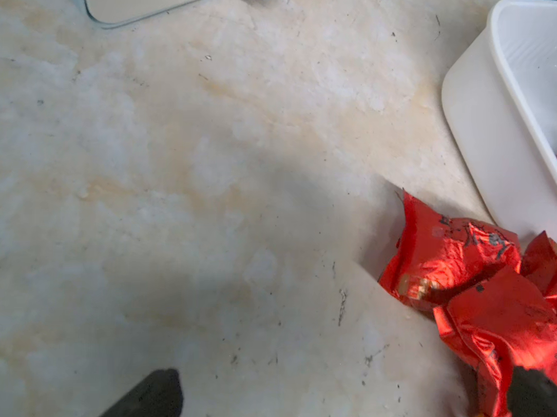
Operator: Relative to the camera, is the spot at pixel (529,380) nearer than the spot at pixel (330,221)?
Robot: yes
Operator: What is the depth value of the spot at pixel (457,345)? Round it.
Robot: approximately 15cm
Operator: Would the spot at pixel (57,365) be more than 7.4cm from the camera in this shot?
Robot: yes
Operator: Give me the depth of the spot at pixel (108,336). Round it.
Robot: approximately 15cm
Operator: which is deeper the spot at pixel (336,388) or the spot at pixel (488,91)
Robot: the spot at pixel (488,91)
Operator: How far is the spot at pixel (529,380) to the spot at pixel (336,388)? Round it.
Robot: approximately 10cm
